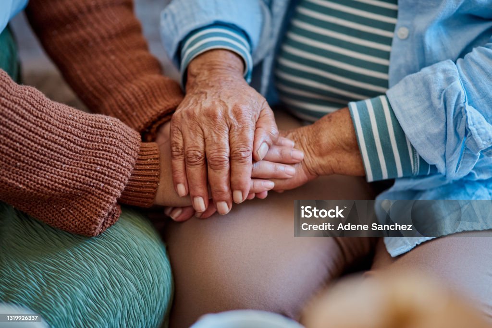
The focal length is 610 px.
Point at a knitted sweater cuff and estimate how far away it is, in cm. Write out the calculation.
Location: (143, 178)
Opposite edges: (135, 205), (153, 142)
Size in the image = √((153 − 135)² + (205 − 142)²) = 66 px
Physical size ≈ 6.0 cm
Depth = focal length × physical size / size in the image = 610 × 6.0 / 66 = 55.5 cm
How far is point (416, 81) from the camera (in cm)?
55.5
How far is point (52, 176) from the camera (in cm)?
50.5
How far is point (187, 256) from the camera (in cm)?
57.5
